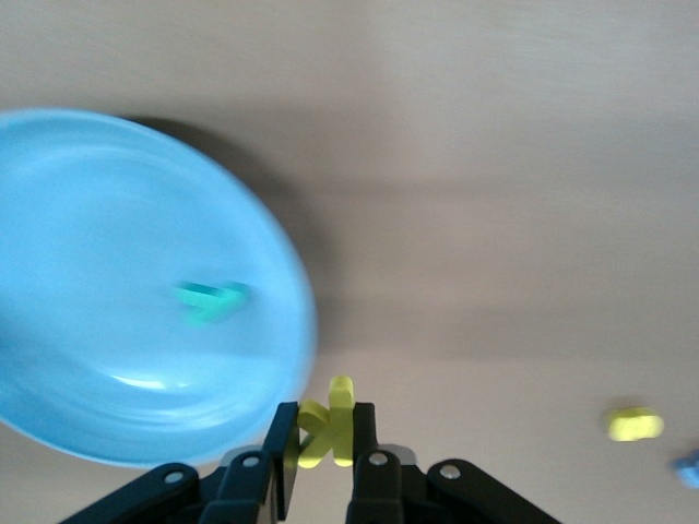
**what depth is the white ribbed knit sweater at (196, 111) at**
No white ribbed knit sweater visible.

**Say the depth of point (211, 171).**
0.184 meters.

**Find the blue plate and give the pixel.**
(99, 361)

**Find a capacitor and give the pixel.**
No capacitor in view.

